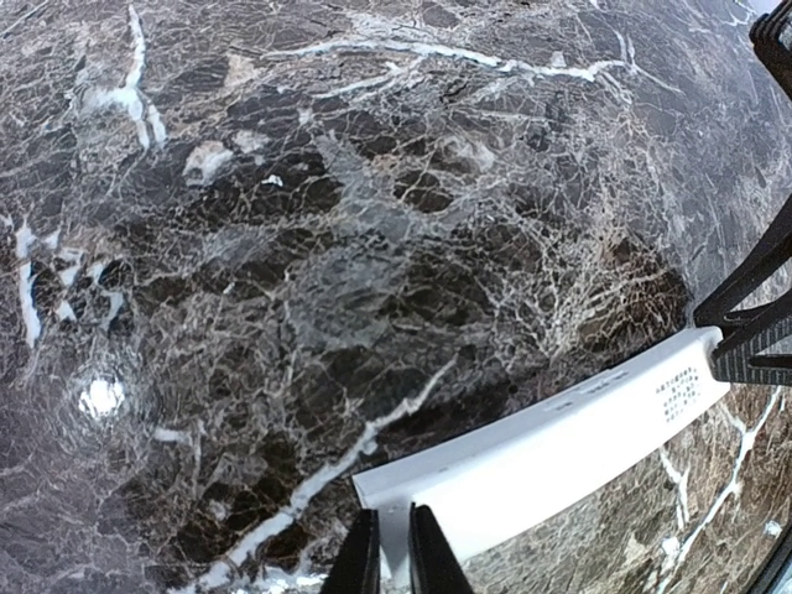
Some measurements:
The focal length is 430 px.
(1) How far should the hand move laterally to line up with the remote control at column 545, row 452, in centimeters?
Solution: 4.1 cm to the right
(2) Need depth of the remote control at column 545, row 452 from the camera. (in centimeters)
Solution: 10.4 cm
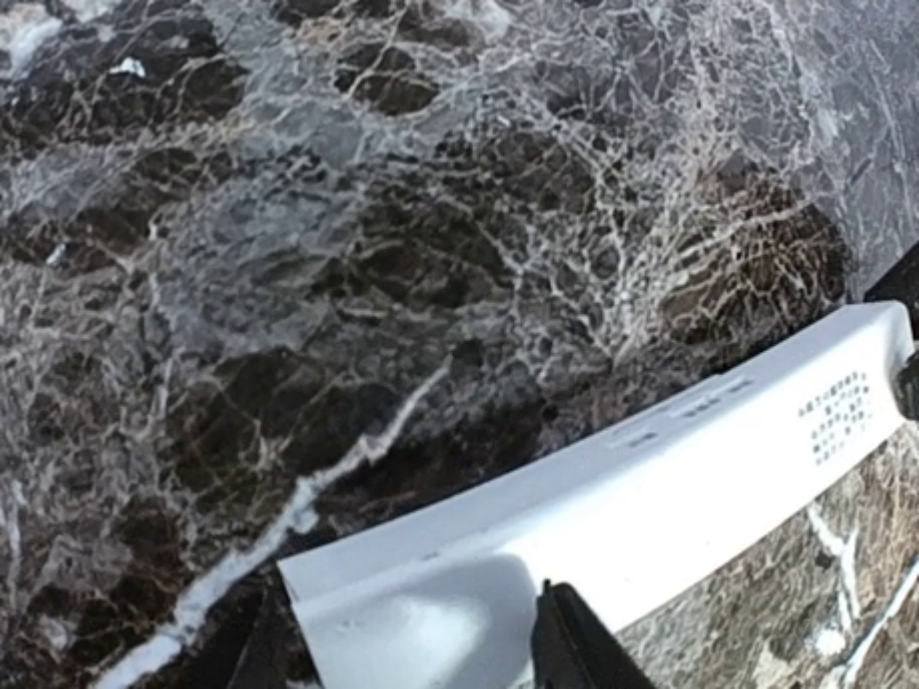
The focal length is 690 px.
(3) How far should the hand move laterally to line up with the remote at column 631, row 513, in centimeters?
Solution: 3.6 cm to the right
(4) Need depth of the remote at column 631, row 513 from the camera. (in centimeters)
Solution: 10.2 cm
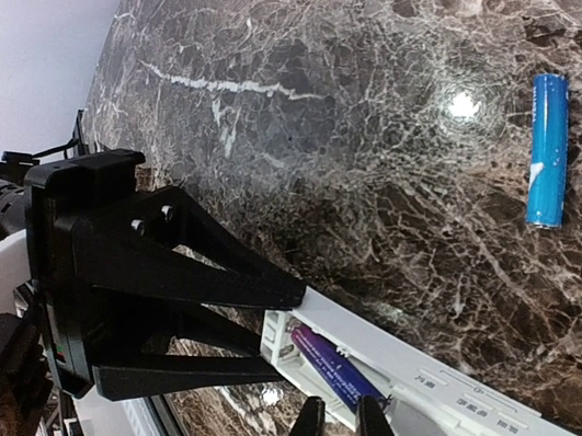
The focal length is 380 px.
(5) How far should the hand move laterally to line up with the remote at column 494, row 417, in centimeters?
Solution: 4.1 cm to the right
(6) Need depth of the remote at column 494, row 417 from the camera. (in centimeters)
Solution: 8.5 cm
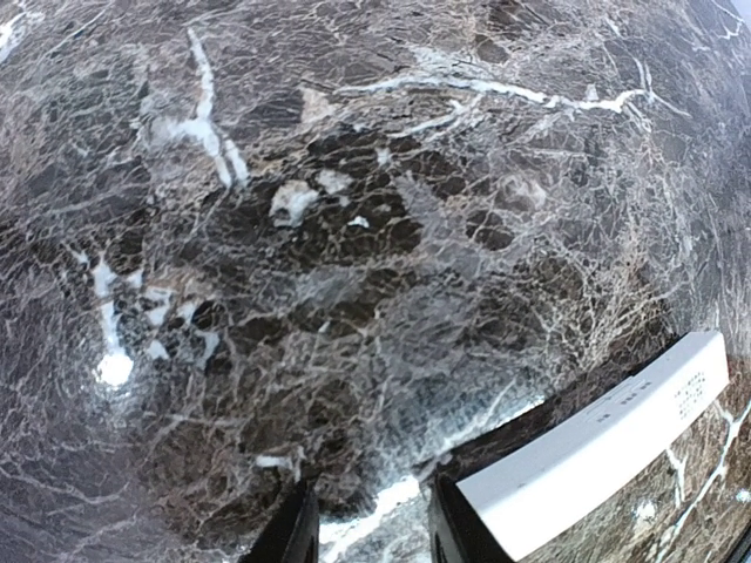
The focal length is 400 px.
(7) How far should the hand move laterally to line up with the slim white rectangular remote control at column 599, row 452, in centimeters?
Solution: 7.7 cm to the right
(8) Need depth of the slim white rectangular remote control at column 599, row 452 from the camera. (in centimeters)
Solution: 11.3 cm
